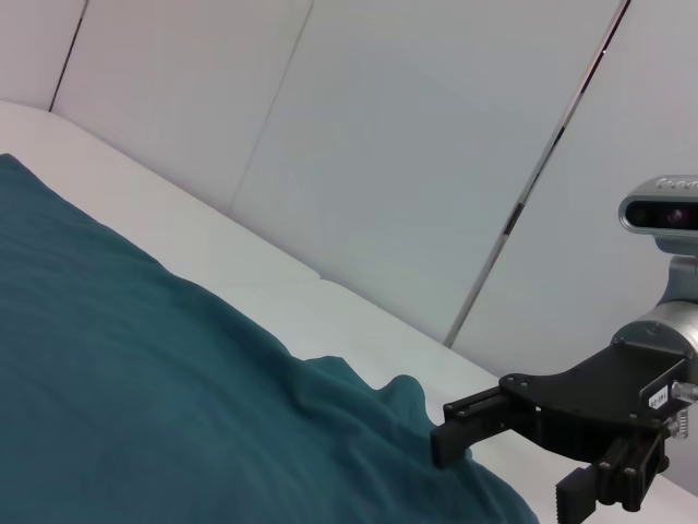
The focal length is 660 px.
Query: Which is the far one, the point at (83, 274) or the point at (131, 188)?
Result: the point at (131, 188)
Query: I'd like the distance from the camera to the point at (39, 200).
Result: 67.1 centimetres
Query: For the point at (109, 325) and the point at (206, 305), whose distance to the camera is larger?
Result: the point at (206, 305)
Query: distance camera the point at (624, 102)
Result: 73.0 centimetres
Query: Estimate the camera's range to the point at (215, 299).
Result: 60.3 centimetres
